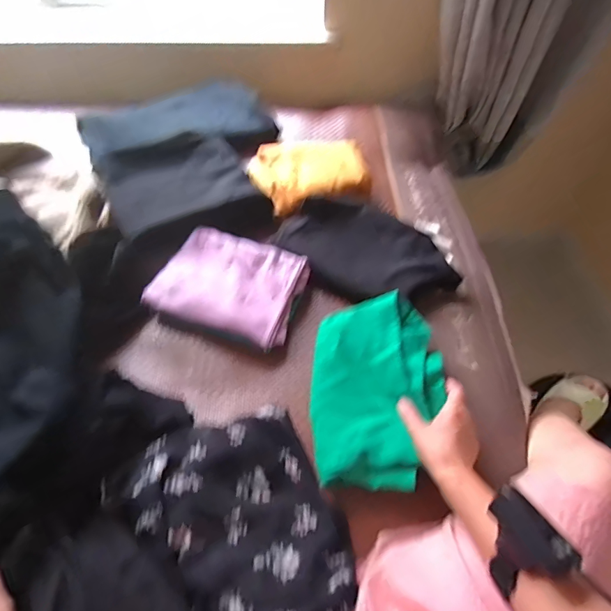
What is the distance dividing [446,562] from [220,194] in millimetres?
632

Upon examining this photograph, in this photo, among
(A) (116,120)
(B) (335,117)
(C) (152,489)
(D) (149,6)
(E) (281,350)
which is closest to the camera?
(C) (152,489)

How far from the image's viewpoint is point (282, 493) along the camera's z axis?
506 mm

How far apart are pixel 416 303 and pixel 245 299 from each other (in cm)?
27.8

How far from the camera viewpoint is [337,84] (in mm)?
1034

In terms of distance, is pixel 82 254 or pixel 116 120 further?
pixel 116 120

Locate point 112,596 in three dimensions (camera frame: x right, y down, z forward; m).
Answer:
(-0.176, 0.265, 0.387)

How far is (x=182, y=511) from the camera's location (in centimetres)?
45.3

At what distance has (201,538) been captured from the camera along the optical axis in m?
0.447

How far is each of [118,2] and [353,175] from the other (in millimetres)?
837

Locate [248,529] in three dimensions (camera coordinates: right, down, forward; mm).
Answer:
(-61, 241, 455)

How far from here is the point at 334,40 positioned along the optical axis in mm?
974

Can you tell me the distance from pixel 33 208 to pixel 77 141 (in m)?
0.225

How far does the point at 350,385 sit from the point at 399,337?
95 millimetres

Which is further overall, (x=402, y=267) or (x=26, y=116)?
(x=26, y=116)

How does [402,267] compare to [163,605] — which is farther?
[402,267]

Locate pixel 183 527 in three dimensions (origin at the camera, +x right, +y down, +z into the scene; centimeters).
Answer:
(-12.8, 23.3, 44.4)

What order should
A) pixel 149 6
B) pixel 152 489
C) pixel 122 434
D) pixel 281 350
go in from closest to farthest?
1. pixel 152 489
2. pixel 122 434
3. pixel 281 350
4. pixel 149 6

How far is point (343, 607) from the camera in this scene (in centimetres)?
39.6

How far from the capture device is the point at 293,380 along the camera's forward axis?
0.617 metres

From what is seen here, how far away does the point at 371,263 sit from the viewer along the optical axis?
28.35 inches

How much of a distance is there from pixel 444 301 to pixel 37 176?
815 millimetres

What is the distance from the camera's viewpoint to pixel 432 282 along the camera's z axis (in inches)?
27.38
